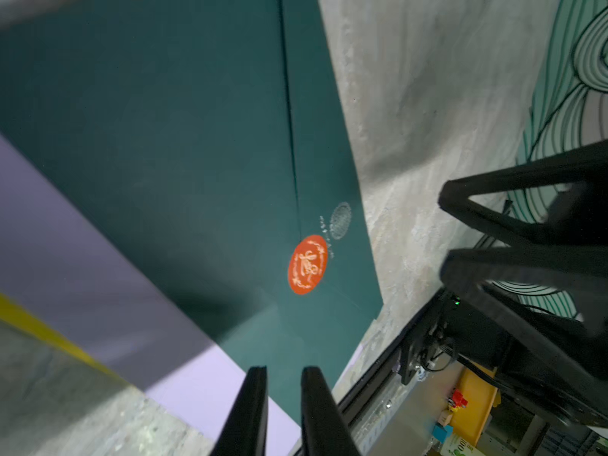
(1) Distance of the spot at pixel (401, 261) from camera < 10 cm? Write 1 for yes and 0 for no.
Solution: 0
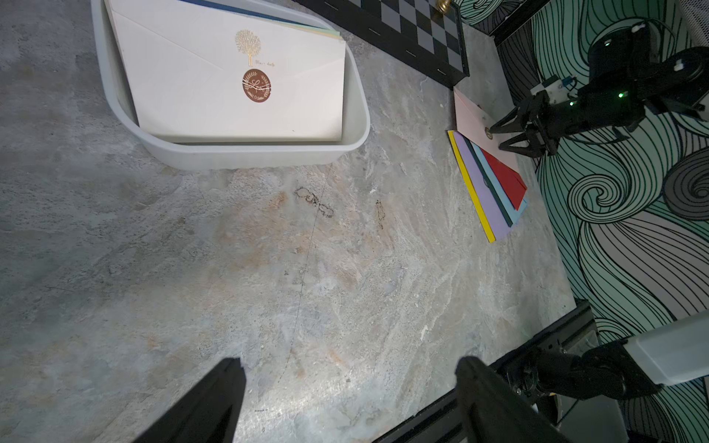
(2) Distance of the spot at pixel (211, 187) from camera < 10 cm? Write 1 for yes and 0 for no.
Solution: 0
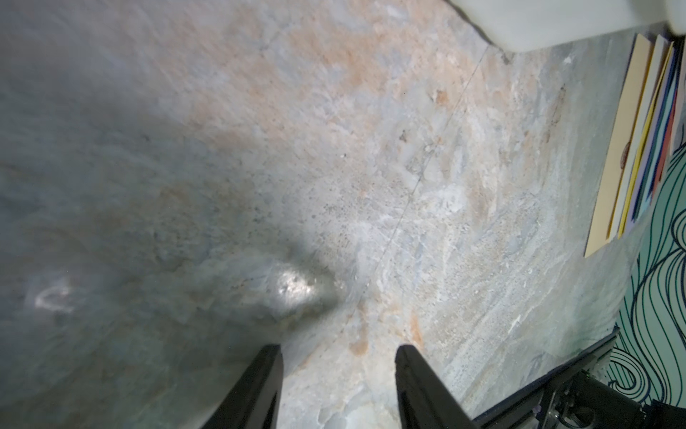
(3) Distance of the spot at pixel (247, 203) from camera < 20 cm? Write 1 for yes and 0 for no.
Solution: 1
